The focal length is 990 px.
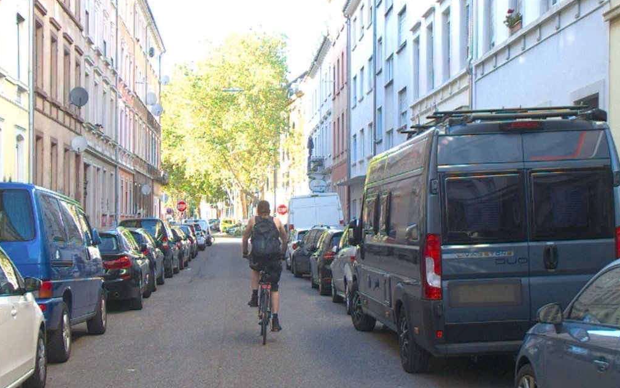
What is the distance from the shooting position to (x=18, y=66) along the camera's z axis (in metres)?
28.0

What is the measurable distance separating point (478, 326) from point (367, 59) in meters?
35.5

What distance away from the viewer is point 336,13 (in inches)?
2260

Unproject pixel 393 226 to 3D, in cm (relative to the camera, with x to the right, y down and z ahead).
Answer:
(96, 35, 1155)

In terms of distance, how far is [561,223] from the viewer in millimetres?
9646

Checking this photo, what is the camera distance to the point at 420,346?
10.4 metres

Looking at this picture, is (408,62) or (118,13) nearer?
(408,62)

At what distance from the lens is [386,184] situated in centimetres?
1193

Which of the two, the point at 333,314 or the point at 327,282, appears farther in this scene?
the point at 327,282

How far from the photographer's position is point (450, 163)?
9.49 metres

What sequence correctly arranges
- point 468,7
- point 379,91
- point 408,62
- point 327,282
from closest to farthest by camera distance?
1. point 327,282
2. point 468,7
3. point 408,62
4. point 379,91

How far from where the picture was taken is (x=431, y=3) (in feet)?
98.0

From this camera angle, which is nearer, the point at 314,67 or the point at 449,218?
the point at 449,218

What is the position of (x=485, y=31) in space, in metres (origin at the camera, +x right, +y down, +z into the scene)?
(4.12, -3.64, 23.75)

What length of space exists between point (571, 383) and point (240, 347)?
611 cm

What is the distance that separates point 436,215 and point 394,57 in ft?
91.1

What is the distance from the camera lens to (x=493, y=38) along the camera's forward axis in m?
23.7

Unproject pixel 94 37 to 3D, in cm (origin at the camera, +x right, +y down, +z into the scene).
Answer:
(-920, -635, 4193)

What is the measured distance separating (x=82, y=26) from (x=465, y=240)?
31.4 m

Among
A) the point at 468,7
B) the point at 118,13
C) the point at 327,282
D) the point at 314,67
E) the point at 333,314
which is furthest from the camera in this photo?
the point at 314,67

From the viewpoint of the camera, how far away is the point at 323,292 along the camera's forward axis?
22381mm

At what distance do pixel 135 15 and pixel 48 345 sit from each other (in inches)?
2038

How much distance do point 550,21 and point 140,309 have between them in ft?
30.1
